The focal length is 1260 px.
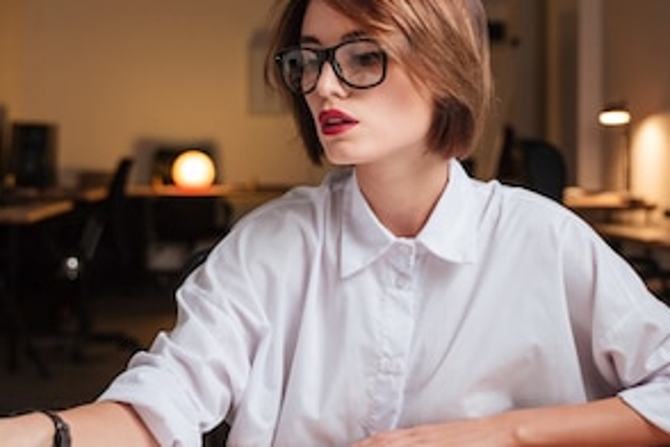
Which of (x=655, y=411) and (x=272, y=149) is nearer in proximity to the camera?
(x=655, y=411)

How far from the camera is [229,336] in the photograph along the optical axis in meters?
1.51

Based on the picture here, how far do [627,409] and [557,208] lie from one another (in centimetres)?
33

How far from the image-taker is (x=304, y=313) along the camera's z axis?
1565 millimetres

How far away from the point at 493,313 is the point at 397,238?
0.50 ft

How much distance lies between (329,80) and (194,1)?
33.1ft

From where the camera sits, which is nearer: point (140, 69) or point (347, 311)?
point (347, 311)

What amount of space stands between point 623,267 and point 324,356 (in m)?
0.39

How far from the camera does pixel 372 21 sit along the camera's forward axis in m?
1.43

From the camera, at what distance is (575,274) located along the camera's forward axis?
157 centimetres

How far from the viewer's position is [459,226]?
61.7 inches

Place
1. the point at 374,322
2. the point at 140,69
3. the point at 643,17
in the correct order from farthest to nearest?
the point at 140,69, the point at 643,17, the point at 374,322

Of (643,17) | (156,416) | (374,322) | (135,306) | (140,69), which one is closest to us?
(156,416)

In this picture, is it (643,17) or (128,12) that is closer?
(643,17)

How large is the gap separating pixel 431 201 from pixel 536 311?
0.19 metres

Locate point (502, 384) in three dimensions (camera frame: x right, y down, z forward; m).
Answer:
(0.21, 0.20, 1.57)

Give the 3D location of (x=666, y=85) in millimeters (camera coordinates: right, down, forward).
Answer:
(1783, -742, 6699)

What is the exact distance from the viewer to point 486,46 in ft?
5.12

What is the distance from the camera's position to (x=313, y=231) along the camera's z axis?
5.23ft

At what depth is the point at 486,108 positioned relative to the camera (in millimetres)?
1577

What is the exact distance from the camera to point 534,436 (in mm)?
1358

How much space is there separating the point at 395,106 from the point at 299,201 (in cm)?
25

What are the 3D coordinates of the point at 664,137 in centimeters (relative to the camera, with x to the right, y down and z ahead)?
(178, -46, 673)
